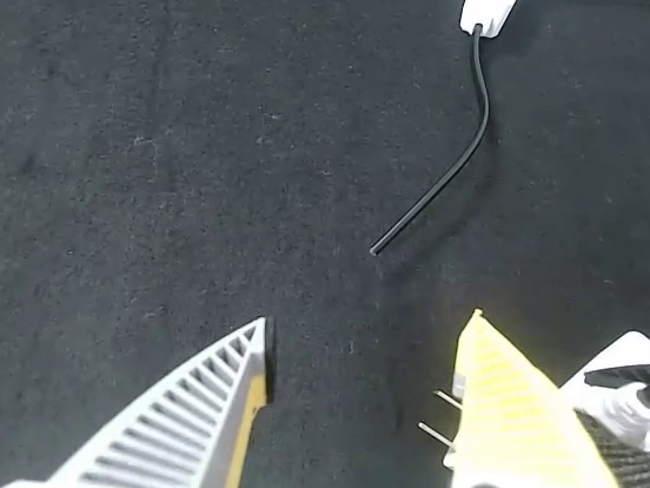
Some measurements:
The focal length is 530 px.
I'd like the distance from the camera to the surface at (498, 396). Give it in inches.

4

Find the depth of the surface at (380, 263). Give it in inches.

8

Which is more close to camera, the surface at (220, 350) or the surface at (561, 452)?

surface at (561, 452)

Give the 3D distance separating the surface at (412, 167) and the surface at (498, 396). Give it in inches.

6

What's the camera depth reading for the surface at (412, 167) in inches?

9

